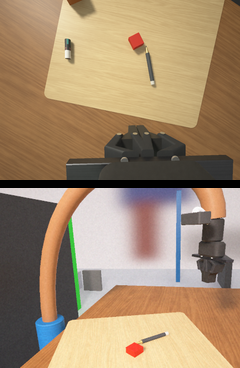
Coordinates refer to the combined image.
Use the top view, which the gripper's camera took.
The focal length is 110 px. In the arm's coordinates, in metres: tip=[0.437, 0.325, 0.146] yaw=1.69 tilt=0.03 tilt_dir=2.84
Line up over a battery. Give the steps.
Battery: pixel (67, 48)
Spot straight below the gripper: (125, 108)
Error right in the picture ≈ -0.148 m
Error up in the picture ≈ 0.160 m
Picture right, in the arm's axes = (cos(yaw), sin(yaw)) = (cos(1.69), sin(1.69)) = (-0.119, 0.993)
Picture up, in the arm's axes = (-sin(yaw), cos(yaw)) = (-0.993, -0.119)
Move = error right × picture right + error up × picture up = -0.148 × (-0.119, 0.993) + 0.160 × (-0.993, -0.119) = (-0.141, -0.166) m
New position = tip + move = (0.437, 0.325) + (-0.141, -0.166) = (0.296, 0.159) m
Length of the move = √((-0.141)² + (-0.166)²) = 0.218 m
Lined up before the move (within 0.02 m)? 0.218 ≥ 0.02, so no
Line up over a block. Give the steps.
Block: pixel (135, 40)
Spot straight below the gripper: (125, 108)
Error right in the picture ≈ 0.027 m
Error up in the picture ≈ 0.178 m
Picture right, in the arm's axes = (cos(yaw), sin(yaw)) = (cos(1.69), sin(1.69)) = (-0.119, 0.993)
Picture up, in the arm's axes = (-sin(yaw), cos(yaw)) = (-0.993, -0.119)
Move = error right × picture right + error up × picture up = 0.027 × (-0.119, 0.993) + 0.178 × (-0.993, -0.119) = (-0.180, 0.006) m
New position = tip + move = (0.437, 0.325) + (-0.180, 0.006) = (0.257, 0.331) m
Length of the move = √((-0.180)² + 0.006²) = 0.180 m
Lined up before the move (within 0.02 m)? 0.180 ≥ 0.02, so no
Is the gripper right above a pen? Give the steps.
Pen: pixel (150, 66)
Spot straight below the gripper: (125, 108)
Error right in the picture ≈ 0.065 m
Error up in the picture ≈ 0.112 m
Picture right, in the arm's axes = (cos(yaw), sin(yaw)) = (cos(1.69), sin(1.69)) = (-0.119, 0.993)
Picture up, in the arm's axes = (-sin(yaw), cos(yaw)) = (-0.993, -0.119)
Move = error right × picture right + error up × picture up = 0.065 × (-0.119, 0.993) + 0.112 × (-0.993, -0.119) = (-0.119, 0.051) m
New position = tip + move = (0.437, 0.325) + (-0.119, 0.051) = (0.318, 0.376) m
Length of the move = √((-0.119)² + 0.051²) = 0.129 m
Lined up (within 0.02 m)? 0.129 ≥ 0.02, so no
